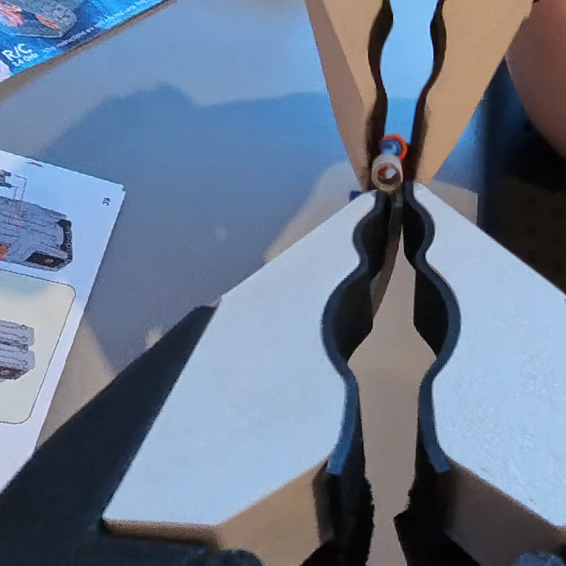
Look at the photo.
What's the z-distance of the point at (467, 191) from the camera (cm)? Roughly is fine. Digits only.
40
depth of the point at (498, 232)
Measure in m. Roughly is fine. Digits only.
0.38
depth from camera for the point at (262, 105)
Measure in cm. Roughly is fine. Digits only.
37
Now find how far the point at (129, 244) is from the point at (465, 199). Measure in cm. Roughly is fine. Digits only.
22
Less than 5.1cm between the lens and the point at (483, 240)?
no
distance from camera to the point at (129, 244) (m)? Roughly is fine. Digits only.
0.32
